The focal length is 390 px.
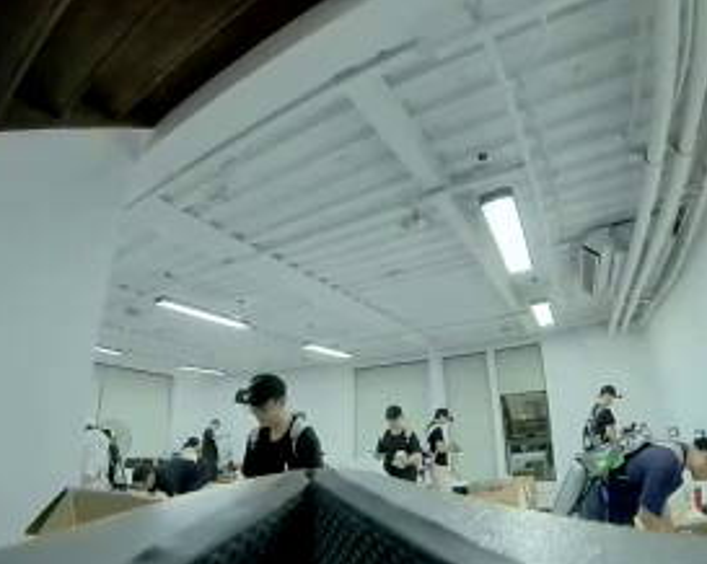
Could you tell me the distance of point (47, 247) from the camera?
4.237 feet

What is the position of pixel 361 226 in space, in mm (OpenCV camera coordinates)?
(62, -418, 2926)

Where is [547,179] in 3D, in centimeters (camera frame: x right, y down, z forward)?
(133.4, -69.2, 254.1)

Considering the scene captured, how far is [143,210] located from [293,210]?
43.34 inches

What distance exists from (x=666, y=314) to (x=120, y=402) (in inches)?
267.05

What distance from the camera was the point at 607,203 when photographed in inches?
110.64

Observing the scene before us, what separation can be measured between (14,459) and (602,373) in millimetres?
5600

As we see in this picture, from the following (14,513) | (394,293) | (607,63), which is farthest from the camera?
(394,293)

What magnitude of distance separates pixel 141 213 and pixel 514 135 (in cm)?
251.9

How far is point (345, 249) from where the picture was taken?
11.280 ft

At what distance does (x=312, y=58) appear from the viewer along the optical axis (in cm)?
133.5

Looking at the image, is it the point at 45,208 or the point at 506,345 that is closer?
the point at 45,208

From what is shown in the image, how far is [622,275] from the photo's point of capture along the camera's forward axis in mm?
3355

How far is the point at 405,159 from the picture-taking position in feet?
6.653

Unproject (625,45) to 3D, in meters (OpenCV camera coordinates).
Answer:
(1.301, -1.097, 1.516)

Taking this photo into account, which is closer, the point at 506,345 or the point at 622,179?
the point at 622,179

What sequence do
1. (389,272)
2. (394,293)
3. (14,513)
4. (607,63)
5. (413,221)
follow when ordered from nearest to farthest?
(14,513), (607,63), (413,221), (389,272), (394,293)

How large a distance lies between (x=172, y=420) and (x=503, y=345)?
4.676 metres

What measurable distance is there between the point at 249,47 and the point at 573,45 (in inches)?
57.23

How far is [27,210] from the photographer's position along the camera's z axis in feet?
3.958

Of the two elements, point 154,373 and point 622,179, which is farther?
point 154,373

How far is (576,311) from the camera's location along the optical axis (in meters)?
4.603

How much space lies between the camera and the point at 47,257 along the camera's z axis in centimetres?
128.9
